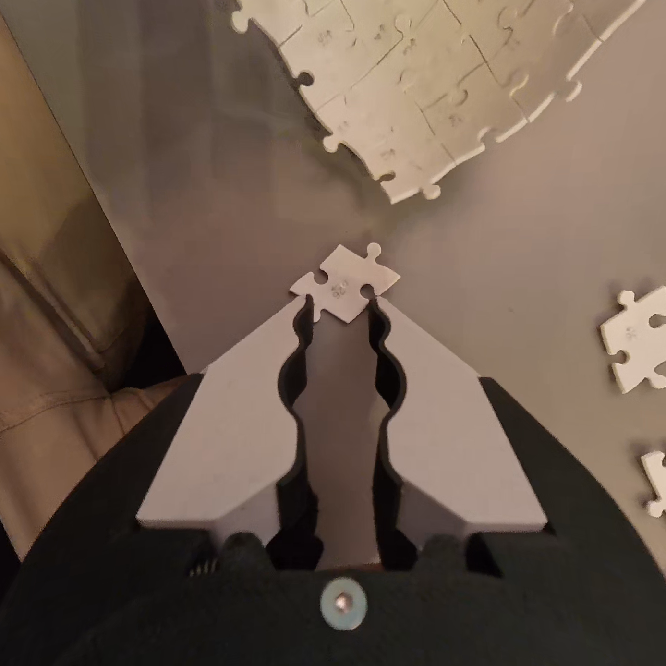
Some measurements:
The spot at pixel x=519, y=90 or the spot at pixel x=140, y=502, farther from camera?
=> The spot at pixel x=519, y=90
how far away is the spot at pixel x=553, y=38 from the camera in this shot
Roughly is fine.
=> 11 centimeters
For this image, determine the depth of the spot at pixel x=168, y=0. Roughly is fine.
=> 16 centimeters
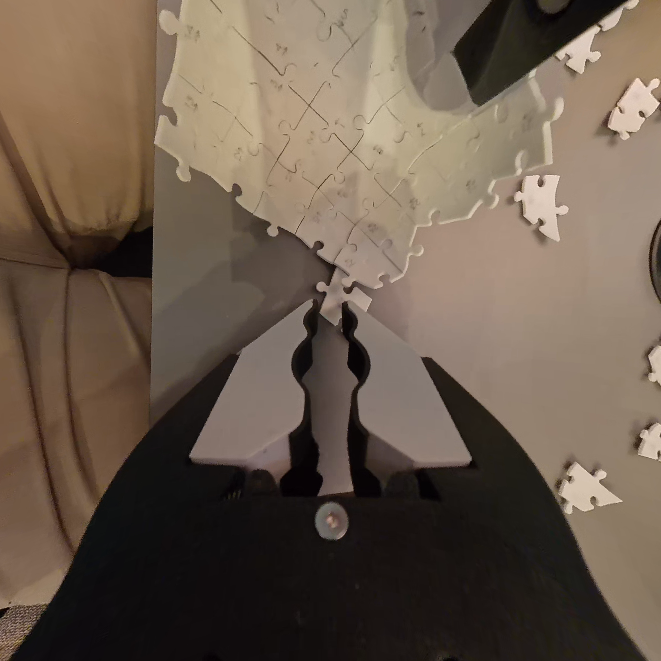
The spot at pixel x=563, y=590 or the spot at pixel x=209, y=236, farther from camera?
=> The spot at pixel x=209, y=236
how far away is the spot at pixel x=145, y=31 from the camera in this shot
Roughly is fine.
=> 19 centimeters
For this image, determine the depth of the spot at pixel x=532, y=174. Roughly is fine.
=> 17 centimeters
